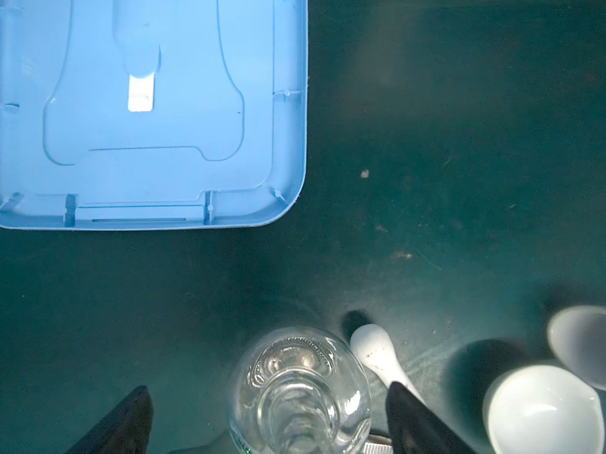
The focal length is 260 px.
If the blue lid were slid sideways to the nearer side edge of the photo, which edge would it reach, left or right?
1. right
2. left
2
After a horizontal flip of this frame, like a selfie preview, where would the blue lid appear: left or right?
1. right
2. left
1
